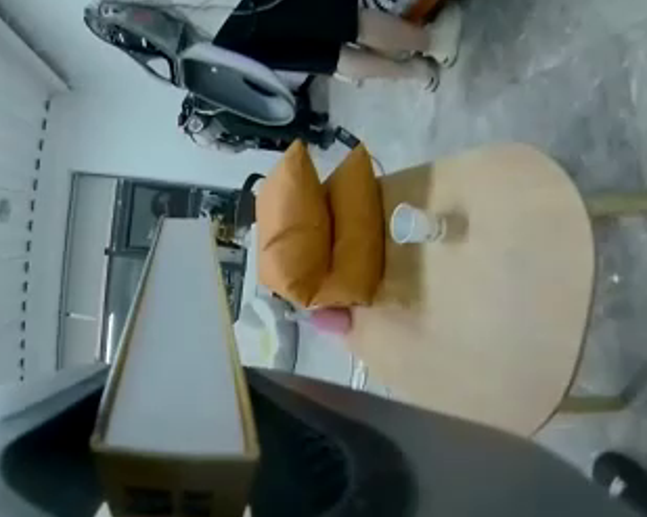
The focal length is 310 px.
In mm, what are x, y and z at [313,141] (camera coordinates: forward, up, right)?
(2515, 931, -45)

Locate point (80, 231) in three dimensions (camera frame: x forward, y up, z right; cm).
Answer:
(279.6, 25.1, -263.7)

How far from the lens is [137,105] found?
275.1cm

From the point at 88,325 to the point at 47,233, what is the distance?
1.20 metres

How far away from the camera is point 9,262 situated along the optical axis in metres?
2.20

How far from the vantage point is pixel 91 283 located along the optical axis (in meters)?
2.92

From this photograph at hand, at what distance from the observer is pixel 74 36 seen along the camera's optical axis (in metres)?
1.68

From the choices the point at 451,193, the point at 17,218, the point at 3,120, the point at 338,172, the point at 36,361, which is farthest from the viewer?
the point at 36,361

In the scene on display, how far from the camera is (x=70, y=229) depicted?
273.1cm

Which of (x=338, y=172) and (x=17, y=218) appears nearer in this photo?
(x=338, y=172)

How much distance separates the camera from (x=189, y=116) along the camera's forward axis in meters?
2.08

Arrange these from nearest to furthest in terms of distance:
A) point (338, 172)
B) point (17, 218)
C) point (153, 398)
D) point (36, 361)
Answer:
point (153, 398), point (338, 172), point (17, 218), point (36, 361)

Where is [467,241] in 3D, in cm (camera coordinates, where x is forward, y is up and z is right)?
(61.4, 2.6, 26.6)

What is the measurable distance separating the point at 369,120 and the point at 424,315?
151.0cm

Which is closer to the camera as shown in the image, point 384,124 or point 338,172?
point 338,172

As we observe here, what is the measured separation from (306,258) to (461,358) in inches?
14.91

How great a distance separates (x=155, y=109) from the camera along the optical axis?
9.339 feet

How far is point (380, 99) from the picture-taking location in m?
1.77

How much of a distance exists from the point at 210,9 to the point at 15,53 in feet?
8.22

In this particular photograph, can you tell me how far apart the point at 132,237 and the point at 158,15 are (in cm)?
290.4

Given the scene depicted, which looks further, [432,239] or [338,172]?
[338,172]

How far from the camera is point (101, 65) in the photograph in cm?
223.1

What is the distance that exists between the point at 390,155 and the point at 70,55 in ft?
9.65
